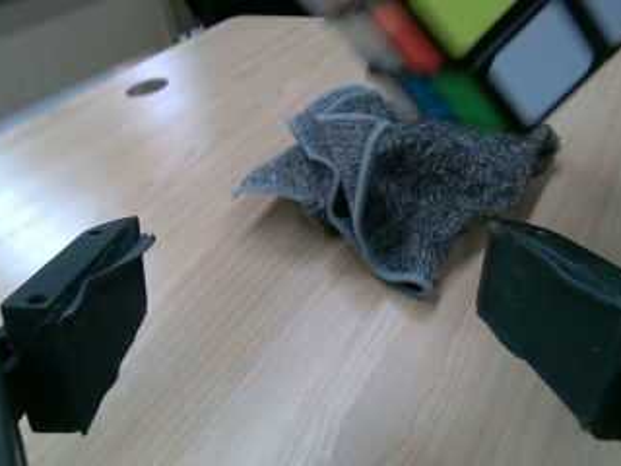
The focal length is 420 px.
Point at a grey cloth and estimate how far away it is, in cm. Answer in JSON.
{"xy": [396, 177], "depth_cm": 20.5}
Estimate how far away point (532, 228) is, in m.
0.09
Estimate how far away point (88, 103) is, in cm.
46.5
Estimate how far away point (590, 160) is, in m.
0.25
